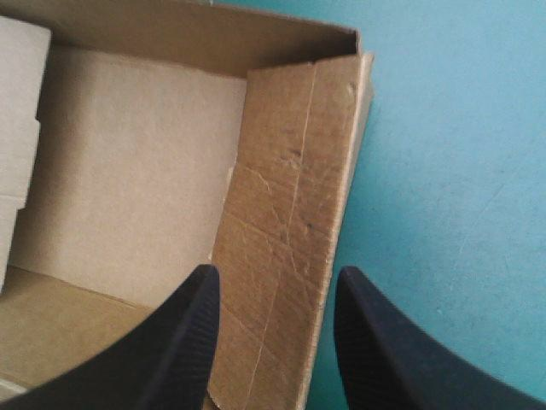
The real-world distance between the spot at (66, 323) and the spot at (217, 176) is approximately 5 inches.
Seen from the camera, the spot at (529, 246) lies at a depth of 10 inches.
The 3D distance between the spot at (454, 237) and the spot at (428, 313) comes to 2 inches.
